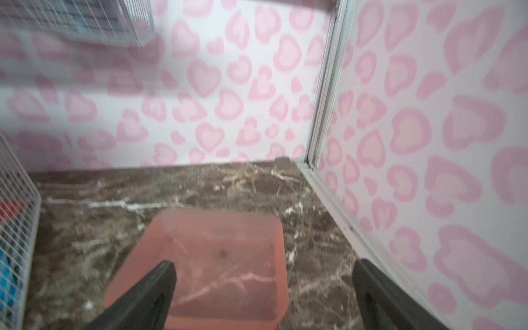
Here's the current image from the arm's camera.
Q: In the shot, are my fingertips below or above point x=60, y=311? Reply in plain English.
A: The fingertips appear above point x=60, y=311 in the shot.
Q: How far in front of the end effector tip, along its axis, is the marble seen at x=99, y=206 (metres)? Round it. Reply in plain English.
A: For the fingertips to be even with the marble seen at x=99, y=206, the arm must advance 0.20 metres.
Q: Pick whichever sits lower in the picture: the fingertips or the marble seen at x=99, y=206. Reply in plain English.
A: In the picture, the fingertips appear lower than the marble seen at x=99, y=206.
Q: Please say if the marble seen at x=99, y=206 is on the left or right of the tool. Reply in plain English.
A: In this image, the marble seen at x=99, y=206 sits on the gripper's left.
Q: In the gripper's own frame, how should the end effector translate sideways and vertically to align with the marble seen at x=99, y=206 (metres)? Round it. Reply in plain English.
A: To center the marble seen at x=99, y=206 on the tool axis, the gripper moves 0.29 metres left and 0.12 metres down.
